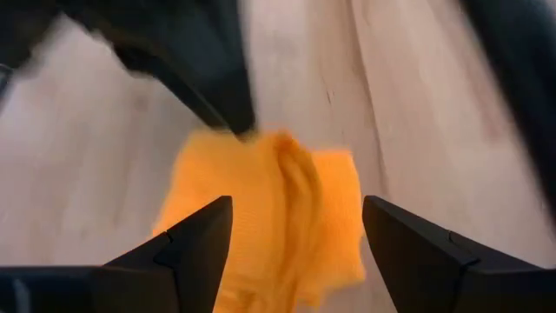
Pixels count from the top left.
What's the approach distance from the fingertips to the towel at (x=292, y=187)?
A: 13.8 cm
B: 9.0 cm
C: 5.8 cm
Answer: C: 5.8 cm
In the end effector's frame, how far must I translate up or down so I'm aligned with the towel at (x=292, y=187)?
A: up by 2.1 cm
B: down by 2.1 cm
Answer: B: down by 2.1 cm
